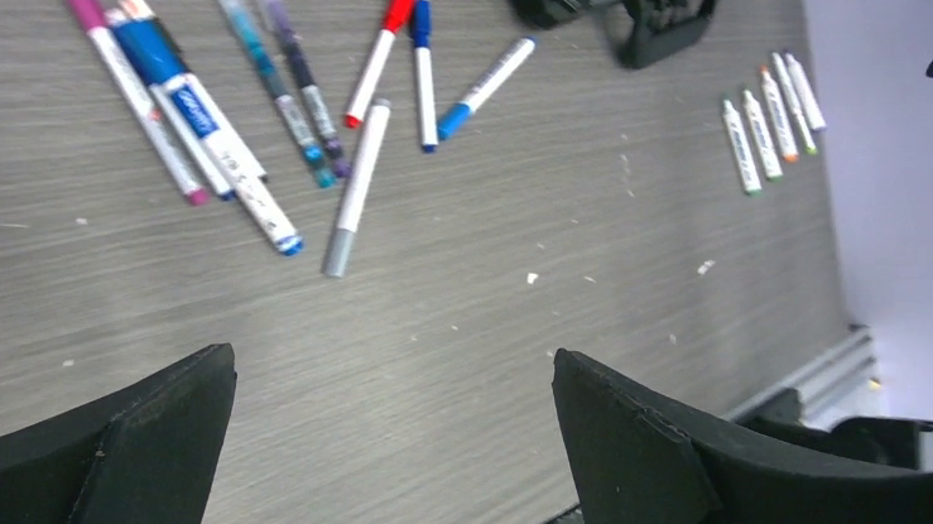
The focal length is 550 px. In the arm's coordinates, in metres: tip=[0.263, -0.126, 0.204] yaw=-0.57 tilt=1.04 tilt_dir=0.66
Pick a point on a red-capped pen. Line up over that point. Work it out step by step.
Red-capped pen: pixel (392, 24)
Where the gripper would land: (233, 343)
Error right in the image: about 0.095 m
Error up in the image: about 0.209 m
Image right, in the arm's axes = (cos(yaw), sin(yaw)) = (cos(-0.57), sin(-0.57)) = (0.842, -0.540)
Image up, in the arm's axes = (-sin(yaw), cos(yaw)) = (0.540, 0.842)
Move = error right * image right + error up * image up = 0.095 * (0.842, -0.540) + 0.209 * (0.540, 0.842) = (0.193, 0.125) m
Goal = tip + move = (0.263, -0.126) + (0.193, 0.125) = (0.456, -0.001) m
Distance to move = sqrt(0.193^2 + 0.125^2) = 0.230 m
Lined up before moving (within 0.02 m)? 0.230 >= 0.02, so no
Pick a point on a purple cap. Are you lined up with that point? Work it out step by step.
Purple cap: pixel (83, 11)
Where the gripper would land: (233, 343)
Error right in the image: about -0.082 m
Error up in the image: about 0.170 m
Image right, in the arm's axes = (cos(yaw), sin(yaw)) = (cos(-0.57), sin(-0.57)) = (0.842, -0.540)
Image up, in the arm's axes = (-sin(yaw), cos(yaw)) = (0.540, 0.842)
Move = error right * image right + error up * image up = -0.082 * (0.842, -0.540) + 0.170 * (0.540, 0.842) = (0.023, 0.187) m
Goal = tip + move = (0.263, -0.126) + (0.023, 0.187) = (0.286, 0.061) m
Distance to move = sqrt(0.023^2 + 0.187^2) = 0.188 m
Lined up (within 0.02 m)? 0.188 >= 0.02, so no
